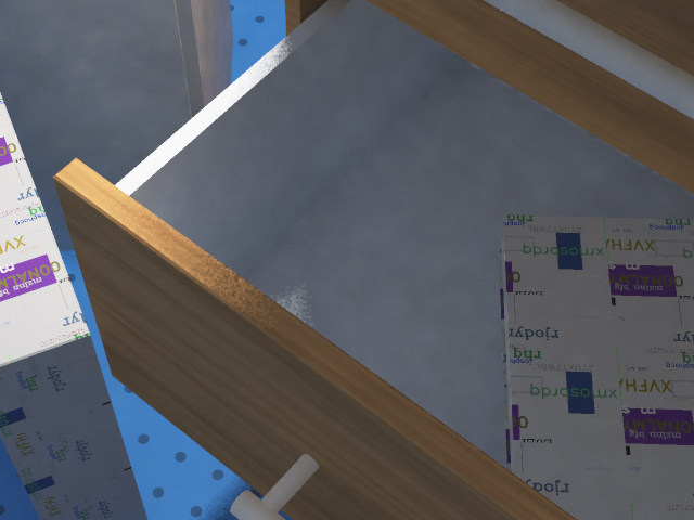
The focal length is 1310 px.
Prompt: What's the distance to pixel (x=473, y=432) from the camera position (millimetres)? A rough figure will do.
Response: The depth is 598 mm.

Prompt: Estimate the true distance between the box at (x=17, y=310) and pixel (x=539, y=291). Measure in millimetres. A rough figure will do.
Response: I'd say 238 mm.

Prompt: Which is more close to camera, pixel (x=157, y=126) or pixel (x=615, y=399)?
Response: Pixel (x=615, y=399) is nearer the lens.

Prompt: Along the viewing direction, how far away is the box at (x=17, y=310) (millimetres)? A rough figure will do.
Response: Approximately 583 mm.

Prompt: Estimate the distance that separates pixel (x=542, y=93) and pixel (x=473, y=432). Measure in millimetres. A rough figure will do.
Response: approx 181 mm

